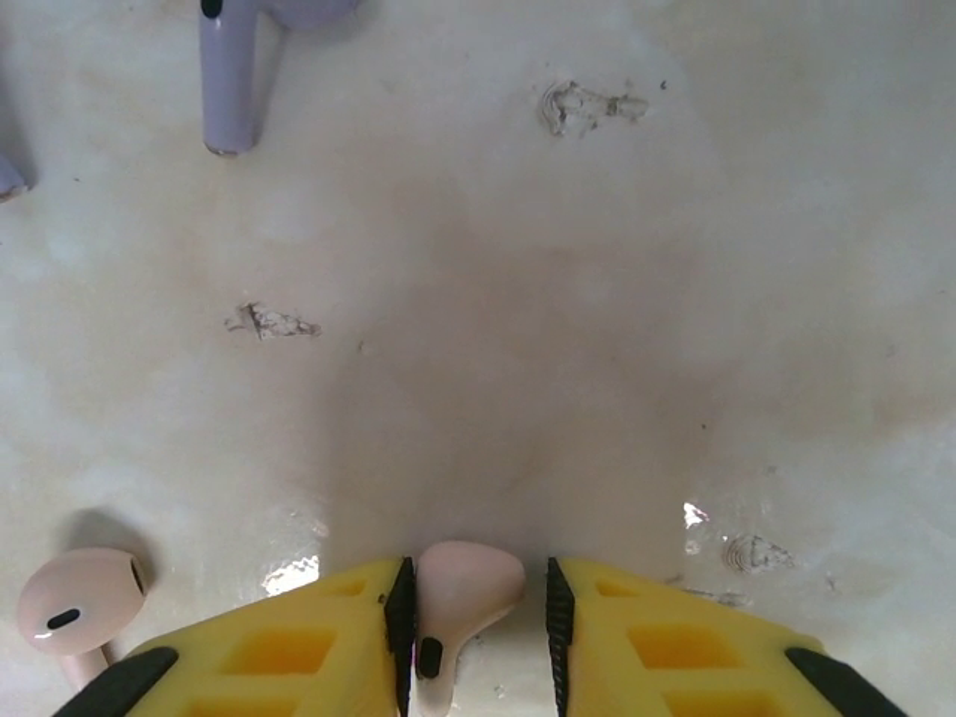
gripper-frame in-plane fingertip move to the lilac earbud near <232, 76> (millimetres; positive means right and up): (-31, 73)
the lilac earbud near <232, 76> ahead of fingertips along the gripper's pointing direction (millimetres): 12
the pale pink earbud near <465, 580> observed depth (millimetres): 88
